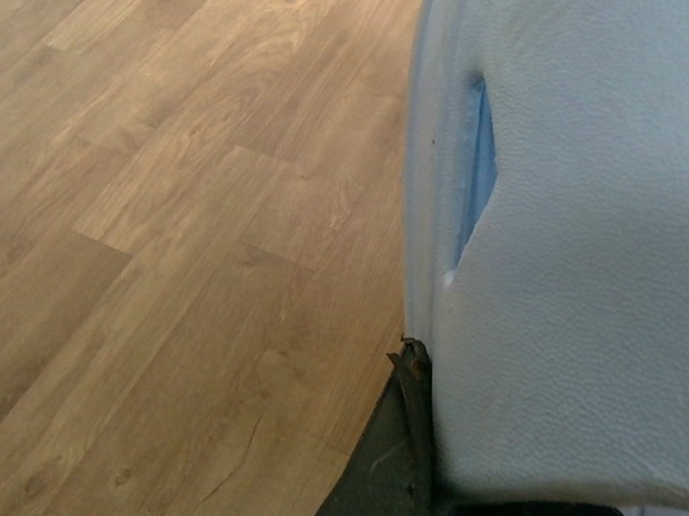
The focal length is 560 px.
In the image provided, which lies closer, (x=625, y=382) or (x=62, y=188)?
(x=625, y=382)

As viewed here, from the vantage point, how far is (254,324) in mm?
619

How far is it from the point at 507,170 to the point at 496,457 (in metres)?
0.04

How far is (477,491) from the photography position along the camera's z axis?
0.07 metres

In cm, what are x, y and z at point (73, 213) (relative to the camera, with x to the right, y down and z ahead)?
(-34.4, -5.7, 73.5)

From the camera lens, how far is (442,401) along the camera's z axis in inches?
3.09

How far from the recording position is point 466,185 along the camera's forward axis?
0.265ft

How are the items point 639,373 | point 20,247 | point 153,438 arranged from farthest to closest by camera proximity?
point 20,247 → point 153,438 → point 639,373

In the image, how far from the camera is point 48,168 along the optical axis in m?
0.79

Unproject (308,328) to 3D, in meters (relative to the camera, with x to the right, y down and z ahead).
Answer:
(-0.038, 0.075, 0.604)

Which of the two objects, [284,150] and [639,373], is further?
[284,150]

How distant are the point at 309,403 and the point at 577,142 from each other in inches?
20.72

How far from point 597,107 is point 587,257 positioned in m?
0.02

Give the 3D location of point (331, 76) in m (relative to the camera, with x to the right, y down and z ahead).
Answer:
(-0.018, -0.261, 0.797)

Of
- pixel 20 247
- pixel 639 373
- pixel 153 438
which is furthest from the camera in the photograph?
pixel 20 247

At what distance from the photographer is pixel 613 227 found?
2.36 inches

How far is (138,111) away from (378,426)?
32.92 inches

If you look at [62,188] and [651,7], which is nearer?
[651,7]

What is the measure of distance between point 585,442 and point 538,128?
1.47 inches

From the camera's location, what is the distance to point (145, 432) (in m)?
0.58

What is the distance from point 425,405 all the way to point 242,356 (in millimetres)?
546

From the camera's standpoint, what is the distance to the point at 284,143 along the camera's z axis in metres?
0.74

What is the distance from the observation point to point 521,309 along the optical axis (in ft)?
0.22
